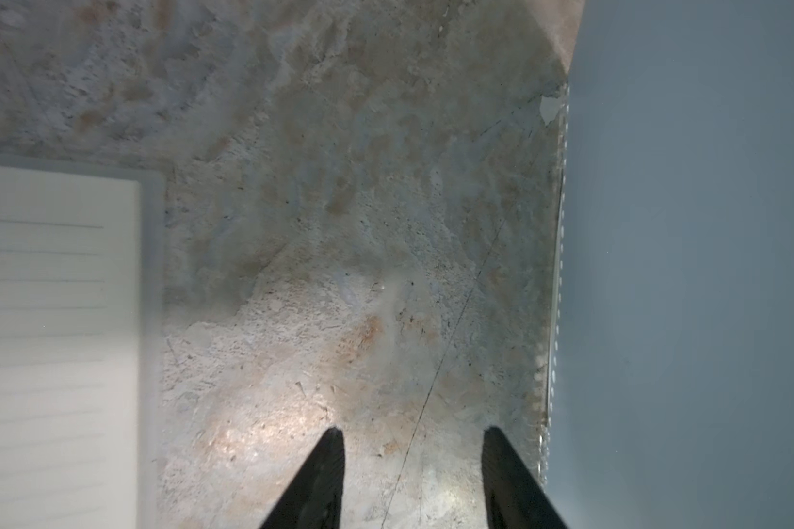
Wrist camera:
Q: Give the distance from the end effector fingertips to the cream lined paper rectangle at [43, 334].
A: 13.0 cm.
